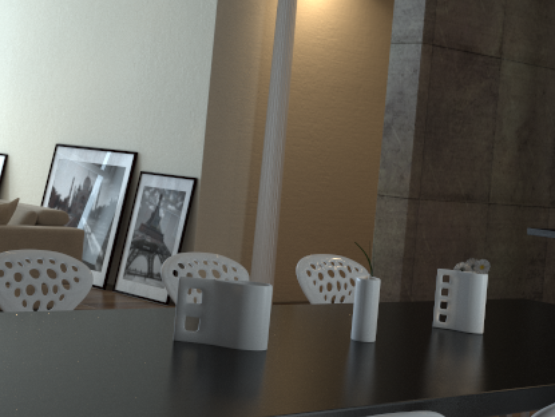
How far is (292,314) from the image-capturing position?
3.81 metres

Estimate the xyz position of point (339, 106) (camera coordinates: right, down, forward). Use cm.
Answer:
(53, -88, 1018)

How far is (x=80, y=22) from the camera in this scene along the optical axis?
34.1ft

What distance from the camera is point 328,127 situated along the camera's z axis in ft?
33.2

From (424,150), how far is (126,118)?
10.1ft

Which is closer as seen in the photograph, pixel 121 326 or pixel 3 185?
pixel 121 326

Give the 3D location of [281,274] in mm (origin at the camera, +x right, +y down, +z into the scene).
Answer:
(29, 541, 9883)

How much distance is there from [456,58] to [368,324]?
4807 mm

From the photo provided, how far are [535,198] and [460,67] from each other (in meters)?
1.31

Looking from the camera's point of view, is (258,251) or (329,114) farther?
(329,114)

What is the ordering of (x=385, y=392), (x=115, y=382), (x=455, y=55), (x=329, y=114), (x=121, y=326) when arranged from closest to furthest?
(x=115, y=382) → (x=385, y=392) → (x=121, y=326) → (x=455, y=55) → (x=329, y=114)

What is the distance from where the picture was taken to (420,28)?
767 centimetres

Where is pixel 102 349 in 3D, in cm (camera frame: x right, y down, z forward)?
(-42, 34, 286)

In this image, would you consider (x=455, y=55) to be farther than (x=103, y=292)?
No

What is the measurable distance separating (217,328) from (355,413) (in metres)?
0.67

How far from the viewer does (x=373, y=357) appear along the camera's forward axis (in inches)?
124

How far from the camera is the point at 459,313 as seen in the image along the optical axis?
3.82 metres

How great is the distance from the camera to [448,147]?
7940 mm

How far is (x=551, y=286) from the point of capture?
8947mm

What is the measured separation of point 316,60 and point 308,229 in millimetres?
1418

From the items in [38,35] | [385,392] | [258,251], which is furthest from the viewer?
[38,35]

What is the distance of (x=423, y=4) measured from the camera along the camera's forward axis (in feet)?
25.1

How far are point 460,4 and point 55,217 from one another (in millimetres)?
3124
